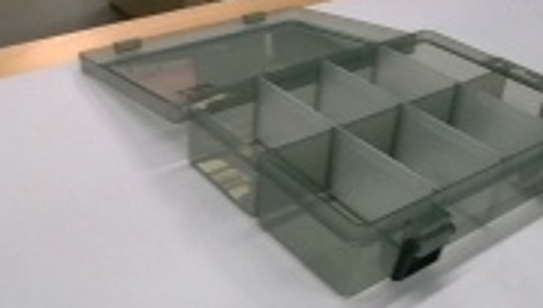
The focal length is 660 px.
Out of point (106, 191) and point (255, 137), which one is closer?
point (106, 191)

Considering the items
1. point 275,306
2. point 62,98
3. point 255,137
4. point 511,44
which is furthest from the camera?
point 511,44

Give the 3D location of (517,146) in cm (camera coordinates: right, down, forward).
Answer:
(12.9, -0.5, 36.3)

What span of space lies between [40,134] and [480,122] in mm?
251

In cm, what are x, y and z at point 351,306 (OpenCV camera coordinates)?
(3.2, 6.3, 28.3)

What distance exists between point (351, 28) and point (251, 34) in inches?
2.98

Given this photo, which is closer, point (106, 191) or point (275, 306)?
point (275, 306)

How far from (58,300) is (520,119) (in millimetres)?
248

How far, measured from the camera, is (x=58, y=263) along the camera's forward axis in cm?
28.5

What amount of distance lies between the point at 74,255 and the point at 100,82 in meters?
0.170

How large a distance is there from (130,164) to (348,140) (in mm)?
120

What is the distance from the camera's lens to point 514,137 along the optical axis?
0.362 m

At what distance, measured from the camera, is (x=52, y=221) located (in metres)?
0.310

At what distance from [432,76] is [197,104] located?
0.141 m

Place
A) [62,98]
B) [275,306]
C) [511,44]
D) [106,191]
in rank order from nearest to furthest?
1. [275,306]
2. [106,191]
3. [62,98]
4. [511,44]

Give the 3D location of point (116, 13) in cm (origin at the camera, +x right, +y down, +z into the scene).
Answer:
(-51.6, -46.4, 210.2)

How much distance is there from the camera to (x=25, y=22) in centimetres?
198.3

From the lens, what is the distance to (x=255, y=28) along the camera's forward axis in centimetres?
51.2

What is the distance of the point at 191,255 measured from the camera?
0.982 feet

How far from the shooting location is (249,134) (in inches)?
15.00

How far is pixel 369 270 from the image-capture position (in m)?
0.279

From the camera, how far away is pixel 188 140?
382 mm
